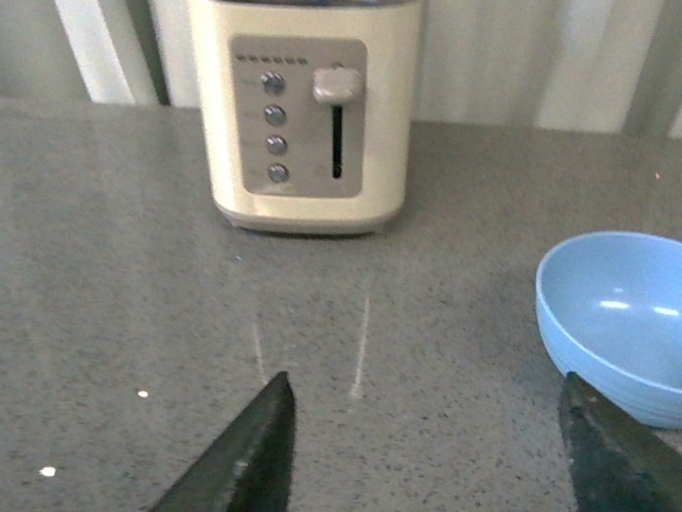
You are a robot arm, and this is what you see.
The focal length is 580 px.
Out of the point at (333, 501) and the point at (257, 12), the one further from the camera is the point at (257, 12).
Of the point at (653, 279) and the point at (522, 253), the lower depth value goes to the point at (653, 279).
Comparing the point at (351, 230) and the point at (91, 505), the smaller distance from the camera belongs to the point at (91, 505).
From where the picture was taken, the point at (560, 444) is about 28.9 cm away.
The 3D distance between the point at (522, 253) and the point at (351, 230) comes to 13.2 cm.
